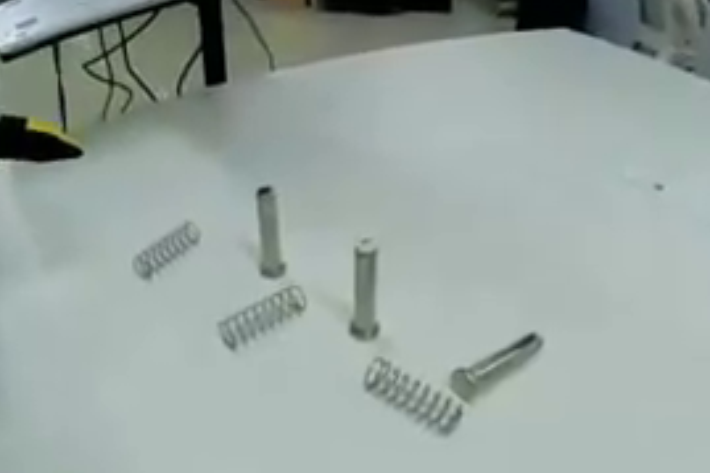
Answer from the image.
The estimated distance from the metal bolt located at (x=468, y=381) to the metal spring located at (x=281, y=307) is 121 millimeters.
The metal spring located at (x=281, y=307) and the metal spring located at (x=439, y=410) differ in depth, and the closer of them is the metal spring located at (x=439, y=410).
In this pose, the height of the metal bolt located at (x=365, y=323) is 57 millimeters.
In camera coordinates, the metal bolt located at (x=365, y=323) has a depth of 308 millimeters.
